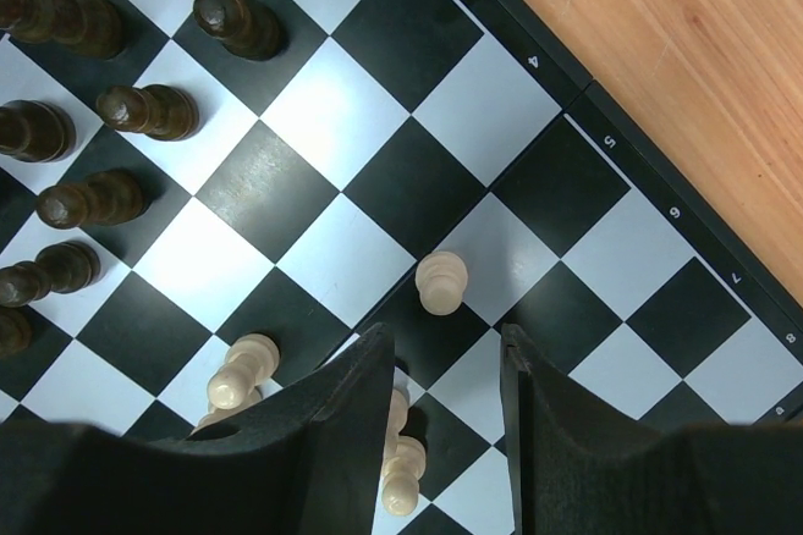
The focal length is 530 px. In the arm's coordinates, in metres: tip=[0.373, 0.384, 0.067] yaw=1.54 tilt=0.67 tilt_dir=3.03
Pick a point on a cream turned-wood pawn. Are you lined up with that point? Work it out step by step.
Cream turned-wood pawn: at (253, 357)
Where the gripper would land, going straight down: (444, 312)
Gap right in the image ≈ -0.060 m
Gap up in the image ≈ -0.011 m
Image right, in the arm's axes = (cos(yaw), sin(yaw)) = (cos(1.54), sin(1.54)) = (0.031, 1.000)
Image up, in the arm's axes = (-sin(yaw), cos(yaw)) = (-1.000, 0.031)
Move = gap right × image right + gap up × image up = -0.060 × (0.031, 1.000) + (-0.011) × (-1.000, 0.031) = (0.009, -0.060) m
New position = tip + move = (0.373, 0.384) + (0.009, -0.060) = (0.382, 0.324) m
Length of the move = √(0.009² + (-0.060)²) = 0.061 m
Lined up (within 0.02 m)? 0.061 ≥ 0.02, so no
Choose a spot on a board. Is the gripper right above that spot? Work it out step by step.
Board: at (423, 136)
Where the gripper would land, going straight down: (444, 312)
Gap right in the image ≈ -0.006 m
Gap up in the image ≈ 0.056 m
Image right, in the arm's axes = (cos(yaw), sin(yaw)) = (cos(1.54), sin(1.54)) = (0.031, 1.000)
Image up, in the arm's axes = (-sin(yaw), cos(yaw)) = (-1.000, 0.031)
Move = gap right × image right + gap up × image up = -0.006 × (0.031, 1.000) + 0.056 × (-1.000, 0.031) = (-0.056, -0.004) m
New position = tip + move = (0.373, 0.384) + (-0.056, -0.004) = (0.317, 0.380) m
Length of the move = √((-0.056)² + (-0.004)²) = 0.056 m
Lined up (within 0.02 m)? 0.056 ≥ 0.02, so no
